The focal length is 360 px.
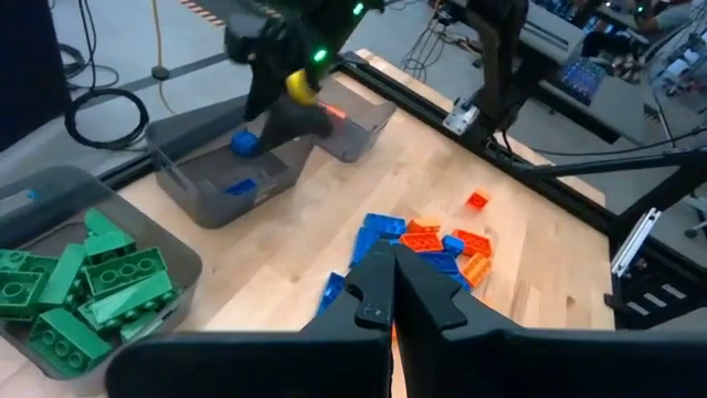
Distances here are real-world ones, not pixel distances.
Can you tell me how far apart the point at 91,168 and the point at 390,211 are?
1.350 metres

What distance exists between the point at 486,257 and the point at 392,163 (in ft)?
0.809

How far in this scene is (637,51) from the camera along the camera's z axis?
341.1cm

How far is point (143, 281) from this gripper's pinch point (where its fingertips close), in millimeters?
309

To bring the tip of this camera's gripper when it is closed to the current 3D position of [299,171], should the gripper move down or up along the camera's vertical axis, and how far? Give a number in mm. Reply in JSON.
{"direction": "up", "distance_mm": 66}

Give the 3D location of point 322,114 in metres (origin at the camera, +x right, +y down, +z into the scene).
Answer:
(-0.035, -0.089, 0.364)

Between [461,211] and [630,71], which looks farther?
[630,71]

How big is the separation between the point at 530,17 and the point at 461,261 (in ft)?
3.472

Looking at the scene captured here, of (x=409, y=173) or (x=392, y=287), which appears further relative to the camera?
(x=409, y=173)

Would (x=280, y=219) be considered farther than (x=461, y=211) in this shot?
No

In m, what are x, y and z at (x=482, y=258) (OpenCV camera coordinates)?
(0.201, 0.089, 0.572)

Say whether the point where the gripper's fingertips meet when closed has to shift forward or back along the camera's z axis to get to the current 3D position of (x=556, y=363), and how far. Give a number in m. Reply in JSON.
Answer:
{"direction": "back", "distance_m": 0.075}

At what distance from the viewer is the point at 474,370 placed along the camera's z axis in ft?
0.159

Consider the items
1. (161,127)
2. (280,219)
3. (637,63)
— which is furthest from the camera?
(637,63)

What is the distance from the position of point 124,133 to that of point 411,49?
2.754 metres

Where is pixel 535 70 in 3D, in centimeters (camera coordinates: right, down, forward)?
(55.7, -41.2, 110.8)

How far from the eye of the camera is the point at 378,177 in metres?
0.652

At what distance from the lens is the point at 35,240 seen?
1.238ft

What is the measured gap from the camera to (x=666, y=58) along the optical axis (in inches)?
140.24

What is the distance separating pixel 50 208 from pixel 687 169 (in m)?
0.976

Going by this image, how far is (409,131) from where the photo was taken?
0.797m

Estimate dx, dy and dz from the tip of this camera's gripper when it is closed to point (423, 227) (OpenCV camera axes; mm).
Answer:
(95, 20, 450)

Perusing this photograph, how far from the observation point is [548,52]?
3.499 ft

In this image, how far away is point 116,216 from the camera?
38.9 centimetres

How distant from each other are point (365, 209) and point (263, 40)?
1.038 ft

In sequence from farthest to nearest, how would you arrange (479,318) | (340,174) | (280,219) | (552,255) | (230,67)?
(230,67) > (552,255) > (340,174) > (280,219) > (479,318)

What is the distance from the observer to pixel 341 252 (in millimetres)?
513
